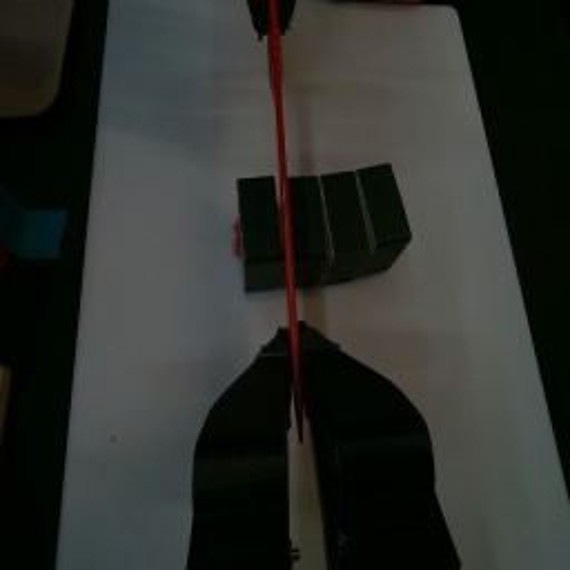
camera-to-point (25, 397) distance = 17.8cm
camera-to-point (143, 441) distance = 17.6cm
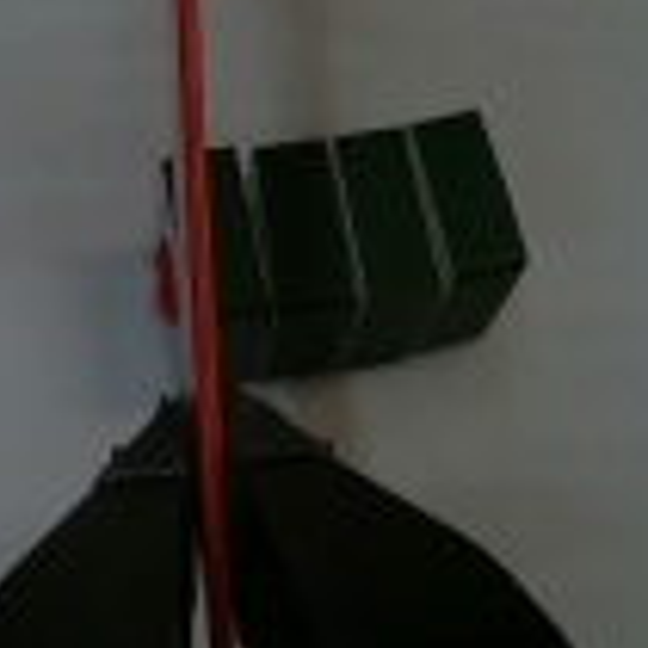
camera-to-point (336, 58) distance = 29.6cm
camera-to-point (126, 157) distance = 27.2cm
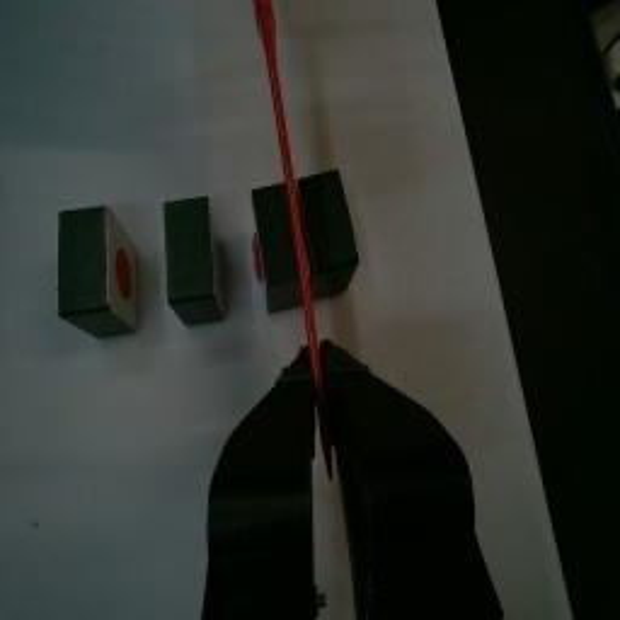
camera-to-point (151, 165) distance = 19.8cm
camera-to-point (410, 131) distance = 21.2cm
